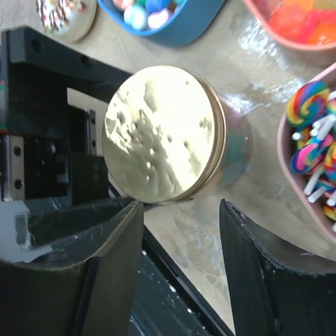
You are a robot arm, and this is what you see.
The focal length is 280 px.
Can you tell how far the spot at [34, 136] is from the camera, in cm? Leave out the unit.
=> 18
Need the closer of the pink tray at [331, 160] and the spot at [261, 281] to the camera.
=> spot at [261, 281]
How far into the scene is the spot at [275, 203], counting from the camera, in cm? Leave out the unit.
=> 19
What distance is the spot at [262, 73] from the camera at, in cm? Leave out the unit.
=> 19
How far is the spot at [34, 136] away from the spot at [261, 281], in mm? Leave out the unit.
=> 162
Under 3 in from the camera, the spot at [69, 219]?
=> No.
